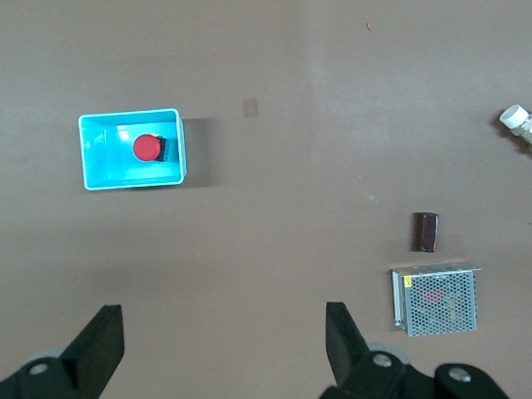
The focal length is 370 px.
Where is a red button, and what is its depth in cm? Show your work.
Location: (146, 147)
Edge pixels: (133, 147), (160, 147)
Size in pixels = 160 - 133 = 27 px
Actual size ≈ 3.9 cm
Distance = focal length · actual size / size in pixels = 370 · 3.9 / 27 = 53.4 cm
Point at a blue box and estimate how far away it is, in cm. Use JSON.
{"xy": [108, 134], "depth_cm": 59.0}
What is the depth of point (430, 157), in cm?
59.9
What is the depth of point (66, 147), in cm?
59.5
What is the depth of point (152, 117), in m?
0.558
